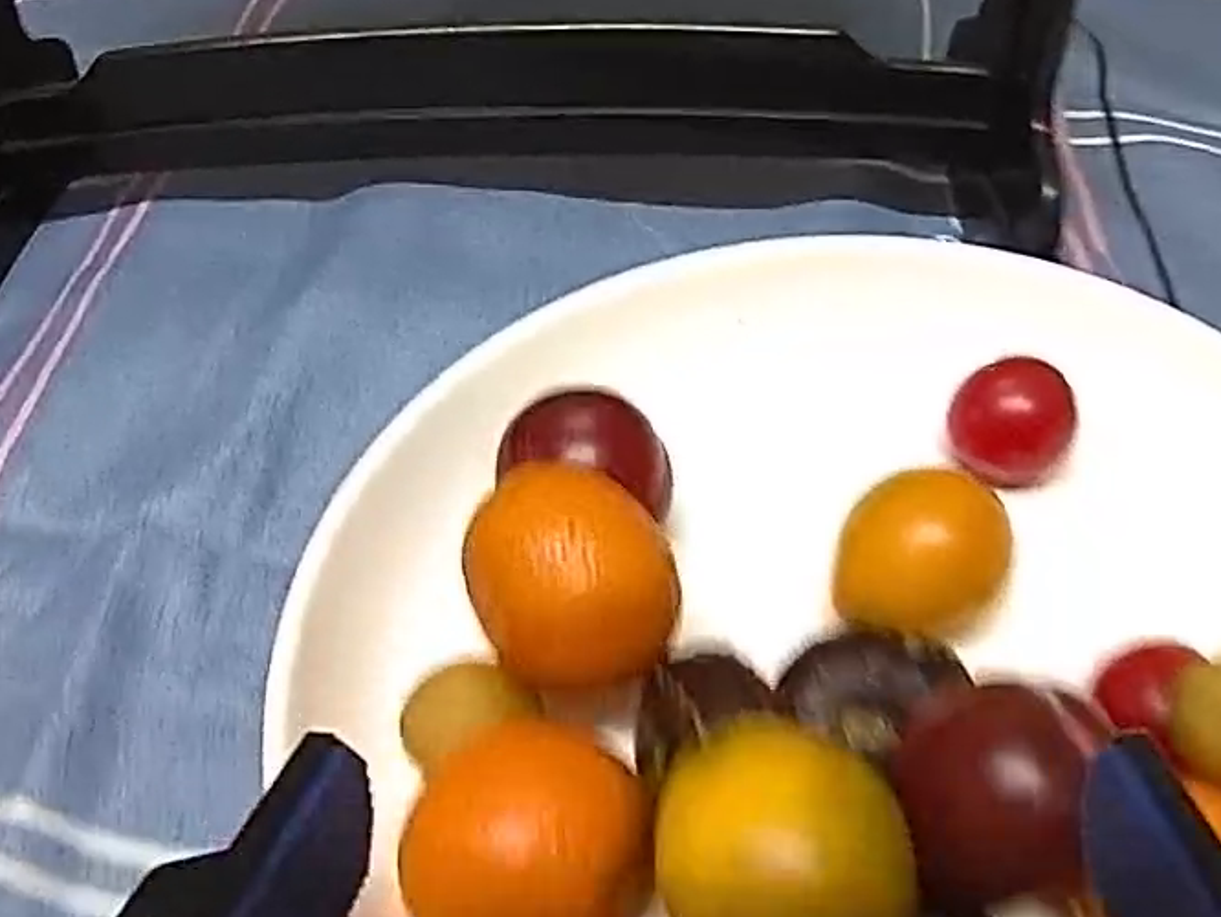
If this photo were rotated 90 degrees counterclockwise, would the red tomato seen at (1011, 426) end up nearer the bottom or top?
Top.
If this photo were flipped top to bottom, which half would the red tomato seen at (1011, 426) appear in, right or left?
Right.
